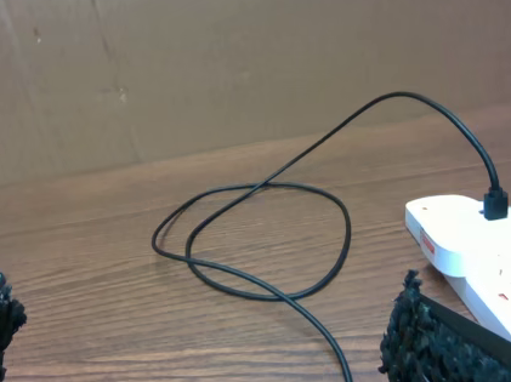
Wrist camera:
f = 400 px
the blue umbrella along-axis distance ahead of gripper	No blue umbrella in this image
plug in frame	Yes
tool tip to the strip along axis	15 cm
